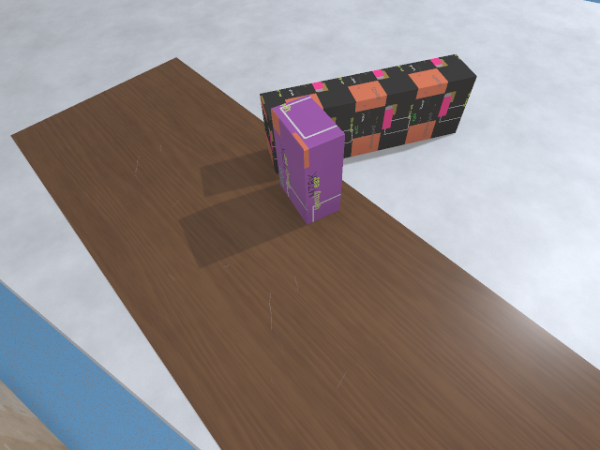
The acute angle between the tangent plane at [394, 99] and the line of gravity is 0°.
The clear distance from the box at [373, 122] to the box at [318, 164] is 0.9 centimeters.
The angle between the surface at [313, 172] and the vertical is 0°.
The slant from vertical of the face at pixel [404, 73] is 90°.
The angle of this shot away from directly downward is 35°.
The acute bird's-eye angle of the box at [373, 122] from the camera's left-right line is 15°.
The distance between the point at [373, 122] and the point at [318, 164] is 11.9 centimeters.
